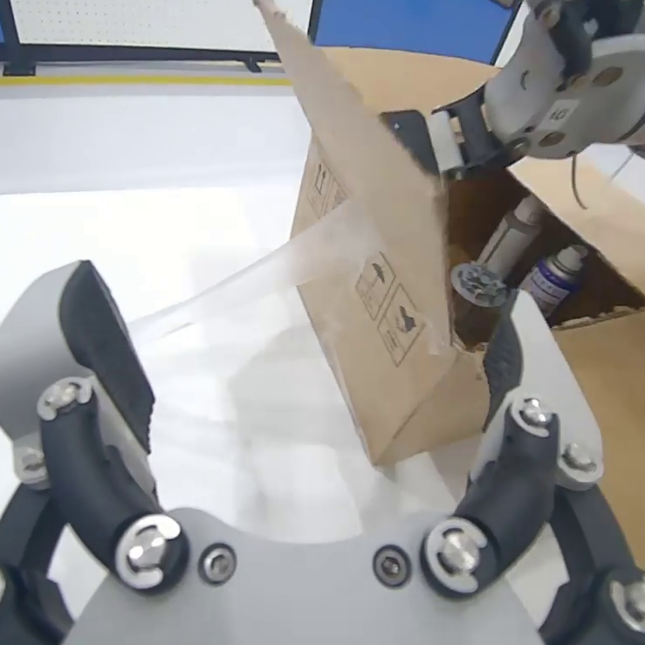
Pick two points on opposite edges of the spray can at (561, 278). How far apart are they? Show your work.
True size ≈ 4.1 cm
Opposite edges: (540, 259), (574, 290)
Size in pixels = √((574 - 540)² + (290 - 259)²) = 46 px
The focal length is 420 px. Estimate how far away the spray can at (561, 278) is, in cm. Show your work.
Depth = focal length · true size / size in pixels = 420 · 4.1 / 46 = 37.4 cm
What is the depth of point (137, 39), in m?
2.025
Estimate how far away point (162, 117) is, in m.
1.814
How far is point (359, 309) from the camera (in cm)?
30.2
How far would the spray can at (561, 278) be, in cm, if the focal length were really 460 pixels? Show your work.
Depth = focal length · true size / size in pixels = 460 · 4.1 / 46 = 41.0 cm
